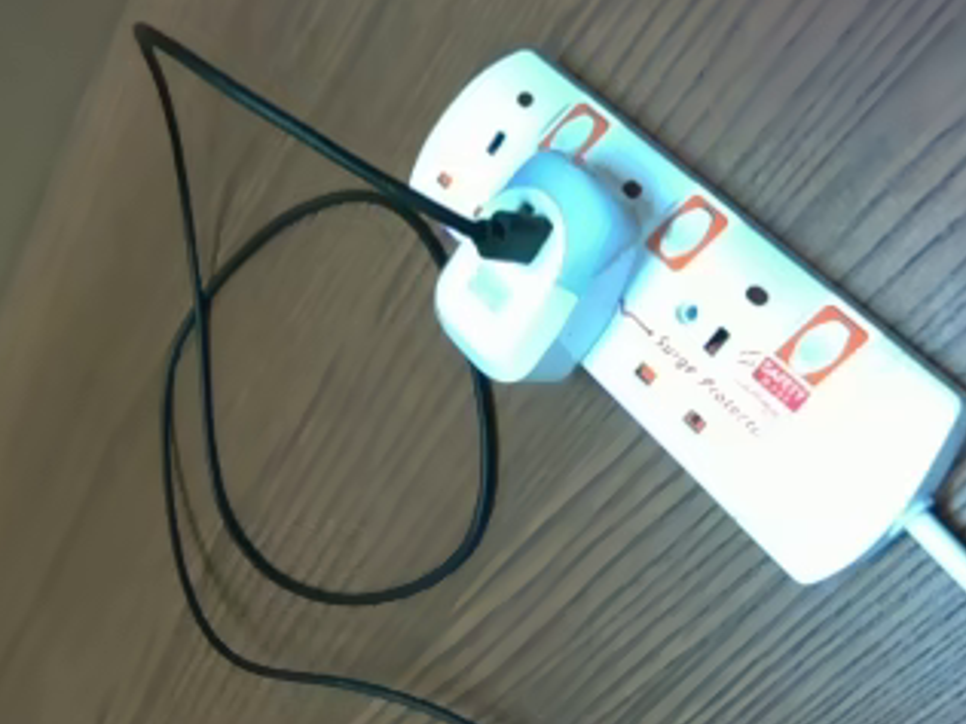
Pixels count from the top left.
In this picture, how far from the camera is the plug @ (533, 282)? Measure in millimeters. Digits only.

304

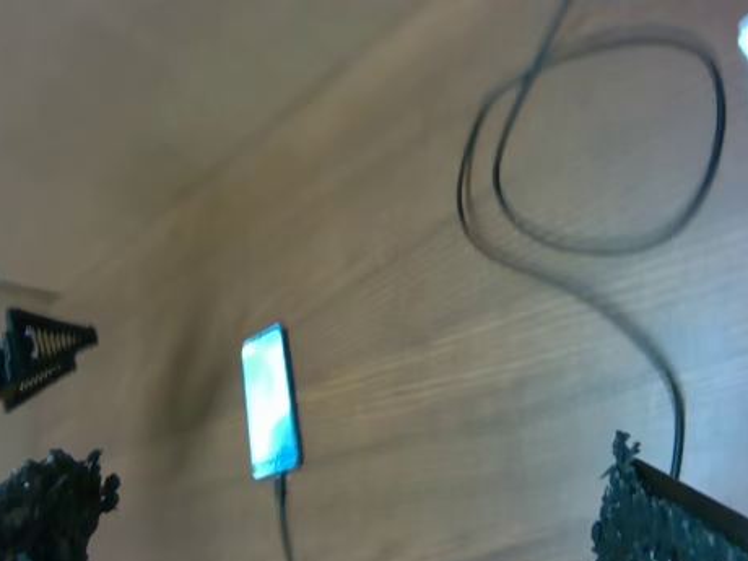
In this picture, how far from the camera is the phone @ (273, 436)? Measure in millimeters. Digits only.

580

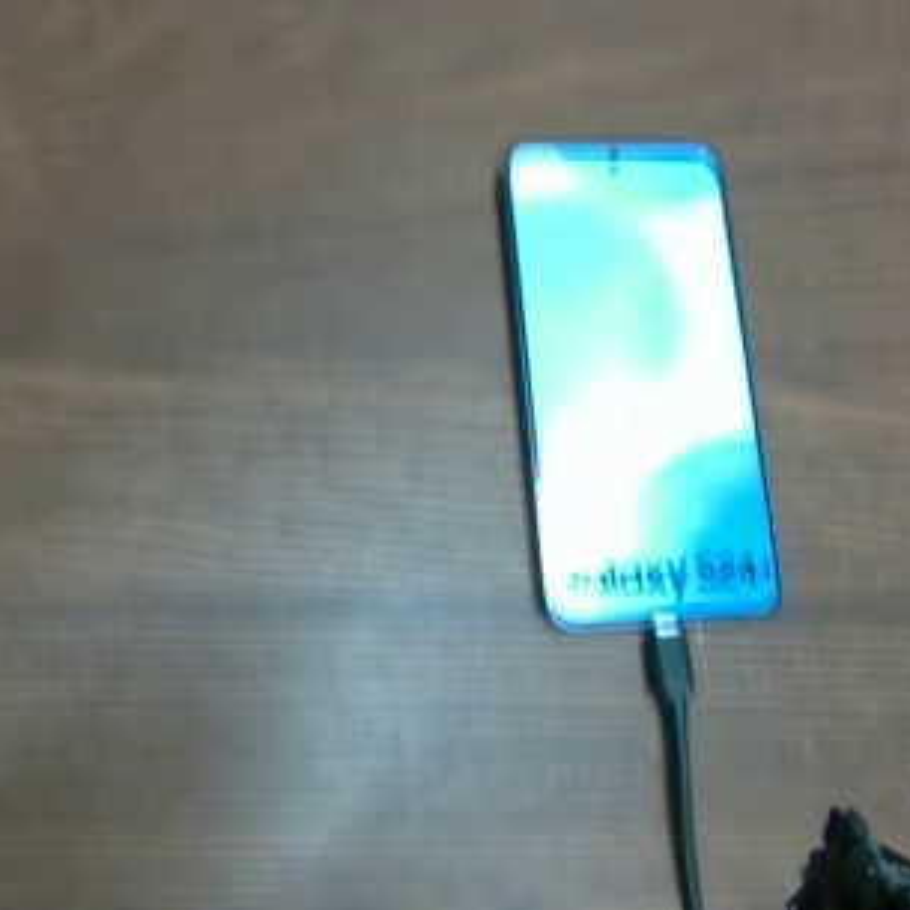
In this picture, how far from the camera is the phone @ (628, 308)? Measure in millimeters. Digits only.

312

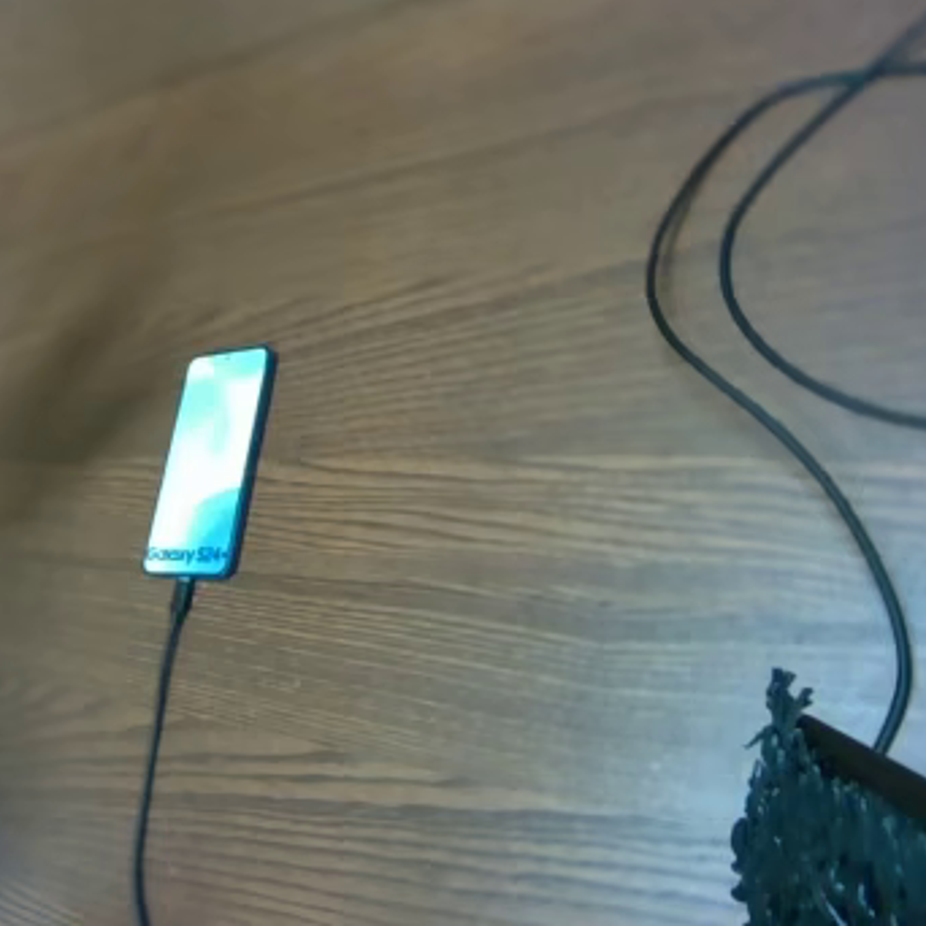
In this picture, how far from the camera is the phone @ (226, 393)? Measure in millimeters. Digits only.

605

